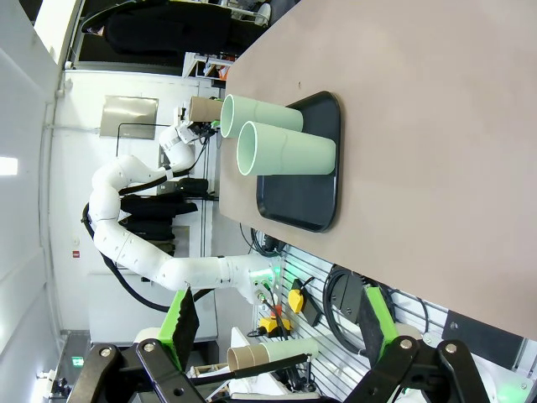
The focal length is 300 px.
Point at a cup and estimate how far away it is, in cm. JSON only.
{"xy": [239, 109], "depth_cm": 54.5}
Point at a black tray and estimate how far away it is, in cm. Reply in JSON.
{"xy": [297, 201], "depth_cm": 64.2}
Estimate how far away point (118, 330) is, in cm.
385.6
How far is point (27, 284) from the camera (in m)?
2.605
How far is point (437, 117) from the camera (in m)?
0.330
